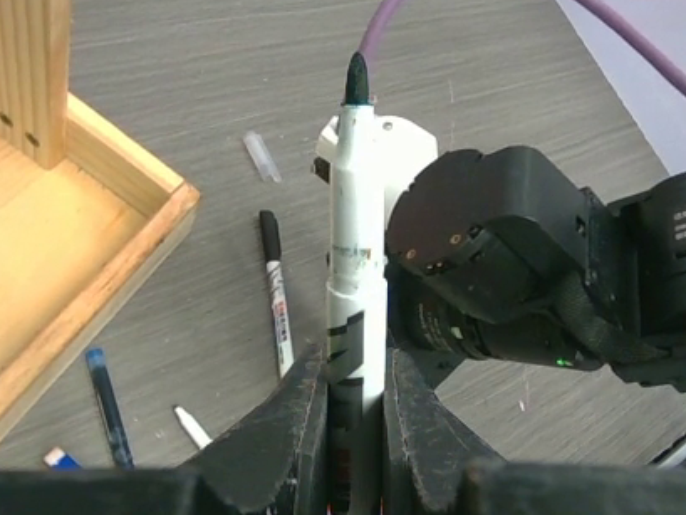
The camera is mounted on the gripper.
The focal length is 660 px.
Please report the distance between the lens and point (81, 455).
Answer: About 38.8 centimetres.
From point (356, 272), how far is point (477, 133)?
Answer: About 56.5 centimetres.
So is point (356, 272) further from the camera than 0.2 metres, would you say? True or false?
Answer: False.
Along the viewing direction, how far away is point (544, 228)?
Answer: About 24.0 centimetres.
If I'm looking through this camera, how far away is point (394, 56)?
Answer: About 64.2 centimetres.
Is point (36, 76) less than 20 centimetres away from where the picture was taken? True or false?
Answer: False.
